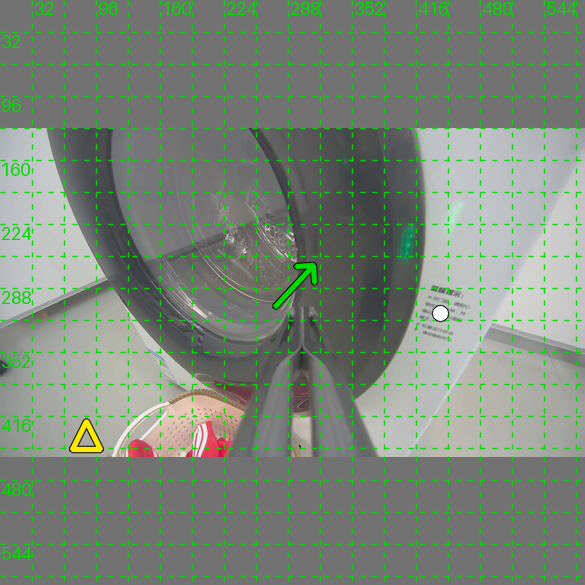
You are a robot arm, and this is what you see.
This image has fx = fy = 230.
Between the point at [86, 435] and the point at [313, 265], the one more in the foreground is the point at [313, 265].
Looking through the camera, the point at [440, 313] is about 13.9 cm away.
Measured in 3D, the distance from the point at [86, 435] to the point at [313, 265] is 65.1 cm.
